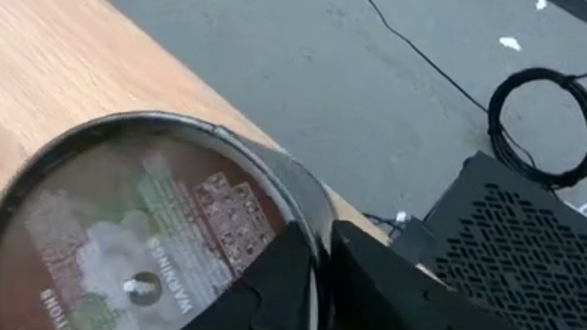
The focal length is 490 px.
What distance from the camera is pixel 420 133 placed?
4.046 ft

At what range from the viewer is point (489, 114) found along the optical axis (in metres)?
1.157

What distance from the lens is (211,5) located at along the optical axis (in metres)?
1.403

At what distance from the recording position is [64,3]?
24.4 centimetres

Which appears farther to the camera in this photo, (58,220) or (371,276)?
(58,220)

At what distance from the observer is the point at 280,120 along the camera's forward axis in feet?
4.155

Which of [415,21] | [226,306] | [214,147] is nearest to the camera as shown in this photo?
[226,306]

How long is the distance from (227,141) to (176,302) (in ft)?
0.121

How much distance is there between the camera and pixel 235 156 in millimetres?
108

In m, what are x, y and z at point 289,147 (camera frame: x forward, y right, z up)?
(1.241, -0.014, 0.046)

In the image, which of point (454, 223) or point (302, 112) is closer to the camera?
point (454, 223)

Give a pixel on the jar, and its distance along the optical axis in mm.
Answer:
[141, 244], 107 mm

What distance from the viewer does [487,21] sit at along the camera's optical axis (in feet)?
4.421

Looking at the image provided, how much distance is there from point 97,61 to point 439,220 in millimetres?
499

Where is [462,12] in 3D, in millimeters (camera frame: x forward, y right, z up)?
(1361, 469, 426)

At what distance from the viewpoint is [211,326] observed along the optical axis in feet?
0.200

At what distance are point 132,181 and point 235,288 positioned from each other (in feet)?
0.163

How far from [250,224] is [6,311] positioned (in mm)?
60
